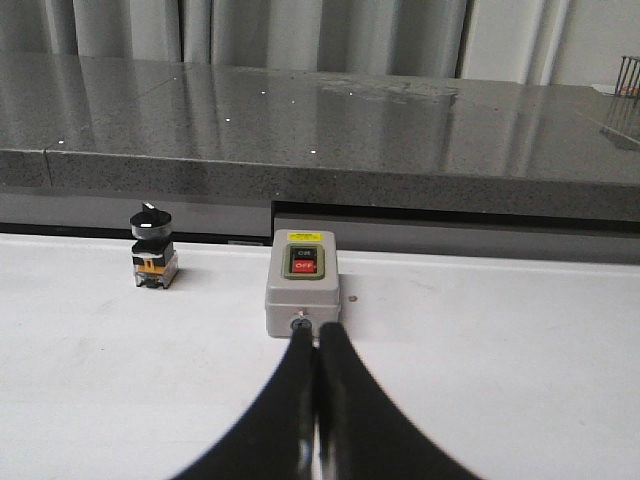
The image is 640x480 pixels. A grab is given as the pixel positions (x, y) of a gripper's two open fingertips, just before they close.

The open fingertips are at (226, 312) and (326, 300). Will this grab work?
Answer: No

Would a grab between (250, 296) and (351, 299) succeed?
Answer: Yes

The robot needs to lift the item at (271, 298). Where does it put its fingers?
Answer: [[257, 283], [347, 286]]

